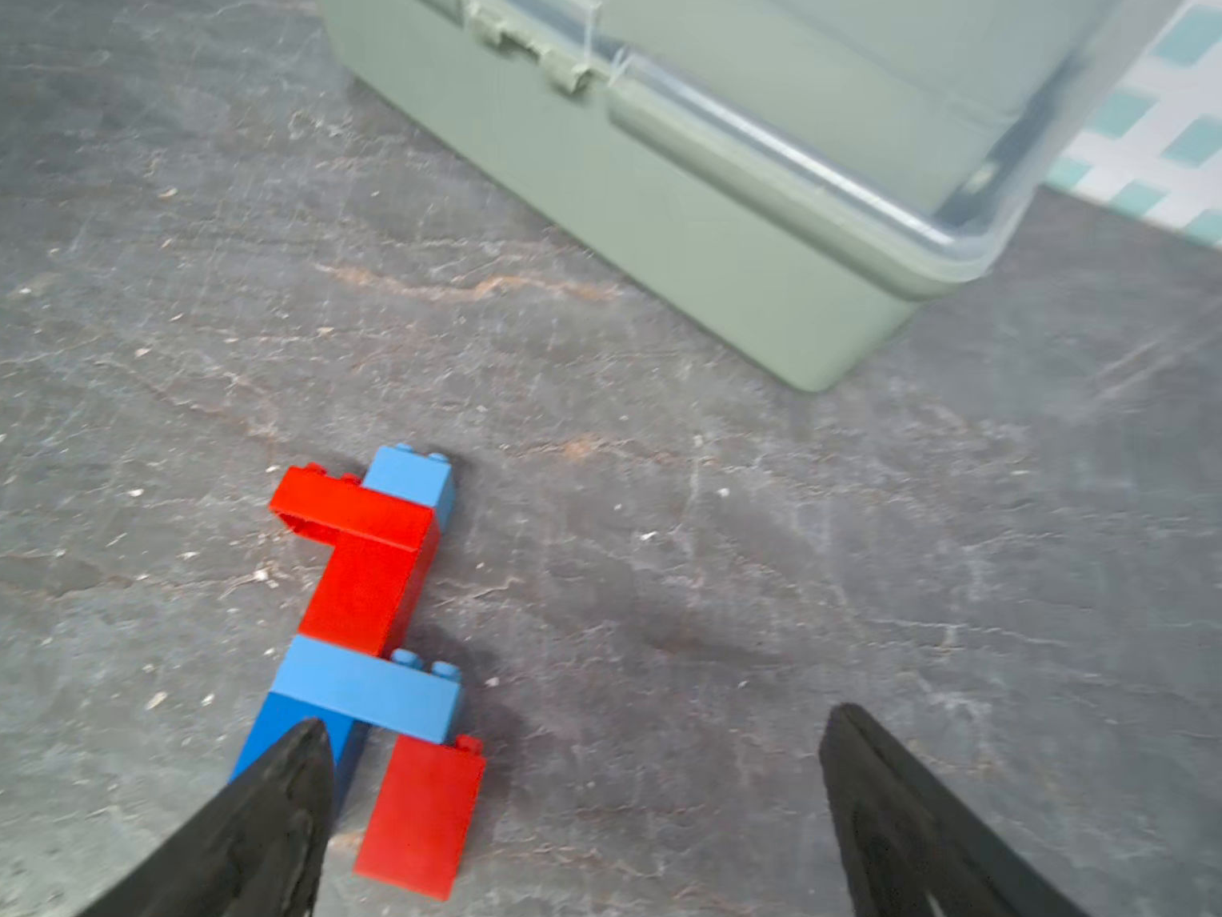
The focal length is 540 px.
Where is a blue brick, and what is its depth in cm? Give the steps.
Location: (373, 689)
Opposite edges: (281, 664), (454, 714)
Apparent size = √((454 - 281)² + (714 - 664)²) = 180 px
Physical size ≈ 6.5 cm
Distance from the camera = focal length · physical size / apparent size = 540 · 6.5 / 180 = 19.5 cm
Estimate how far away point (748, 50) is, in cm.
22.1
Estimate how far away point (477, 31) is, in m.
0.269
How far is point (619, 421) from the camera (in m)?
0.292
